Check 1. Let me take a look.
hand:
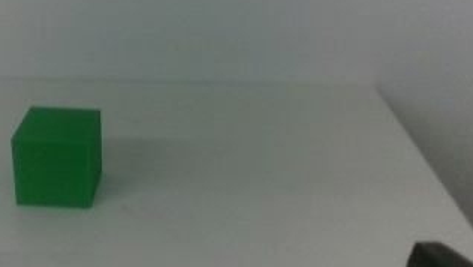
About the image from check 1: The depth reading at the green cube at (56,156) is 44.7 cm.
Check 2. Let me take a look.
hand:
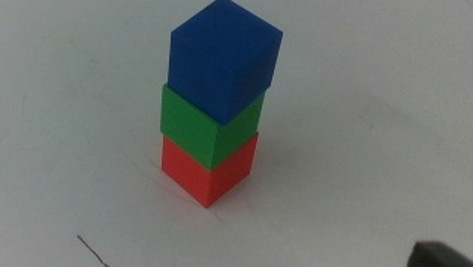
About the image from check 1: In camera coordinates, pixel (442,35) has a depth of 68.3 cm.
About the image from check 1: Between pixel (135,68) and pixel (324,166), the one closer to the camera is pixel (324,166).
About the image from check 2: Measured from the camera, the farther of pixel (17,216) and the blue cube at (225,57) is pixel (17,216).
